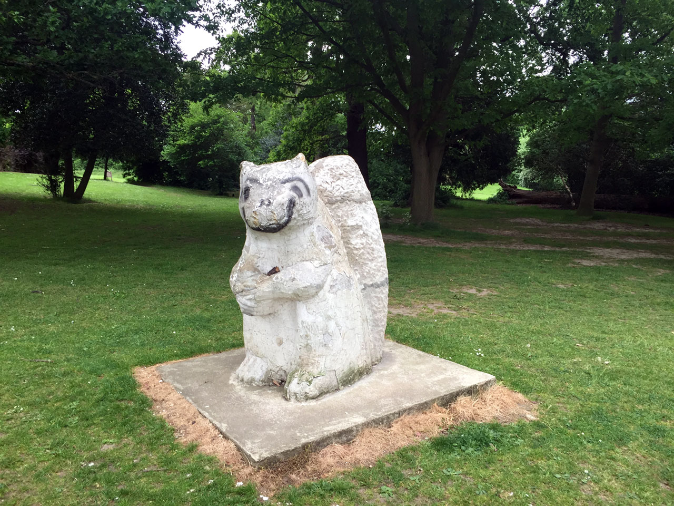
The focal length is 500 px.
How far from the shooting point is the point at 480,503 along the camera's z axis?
3350mm

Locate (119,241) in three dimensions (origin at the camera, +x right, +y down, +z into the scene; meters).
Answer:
(-6.04, -0.33, 14.03)

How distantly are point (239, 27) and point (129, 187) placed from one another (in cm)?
1650

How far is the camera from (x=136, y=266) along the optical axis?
1088cm

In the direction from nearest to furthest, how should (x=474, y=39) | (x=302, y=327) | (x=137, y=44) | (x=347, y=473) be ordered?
(x=347, y=473)
(x=302, y=327)
(x=137, y=44)
(x=474, y=39)

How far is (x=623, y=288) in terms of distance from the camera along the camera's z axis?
33.6 ft

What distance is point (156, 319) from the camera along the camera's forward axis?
732 centimetres

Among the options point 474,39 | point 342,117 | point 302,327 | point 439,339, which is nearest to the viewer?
point 302,327

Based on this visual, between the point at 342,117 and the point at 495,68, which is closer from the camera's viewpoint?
the point at 495,68

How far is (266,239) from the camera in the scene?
4.38 m

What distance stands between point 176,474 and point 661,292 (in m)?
9.89

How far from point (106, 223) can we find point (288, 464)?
51.5ft

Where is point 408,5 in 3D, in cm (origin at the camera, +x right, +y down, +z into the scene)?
(206, -712, 1452)

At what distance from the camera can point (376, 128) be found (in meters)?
24.5

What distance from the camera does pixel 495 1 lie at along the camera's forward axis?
14.1 meters

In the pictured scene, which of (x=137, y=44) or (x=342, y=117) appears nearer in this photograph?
(x=137, y=44)

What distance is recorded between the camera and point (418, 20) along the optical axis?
15336 mm

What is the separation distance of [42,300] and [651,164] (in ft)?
95.0

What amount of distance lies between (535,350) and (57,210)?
18.7 m

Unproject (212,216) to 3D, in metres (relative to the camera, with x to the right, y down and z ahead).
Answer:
(-5.04, -1.47, 20.48)

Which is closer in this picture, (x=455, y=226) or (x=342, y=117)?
(x=455, y=226)

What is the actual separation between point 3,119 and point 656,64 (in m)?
20.8

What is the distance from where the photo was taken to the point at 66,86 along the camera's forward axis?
15.5 m
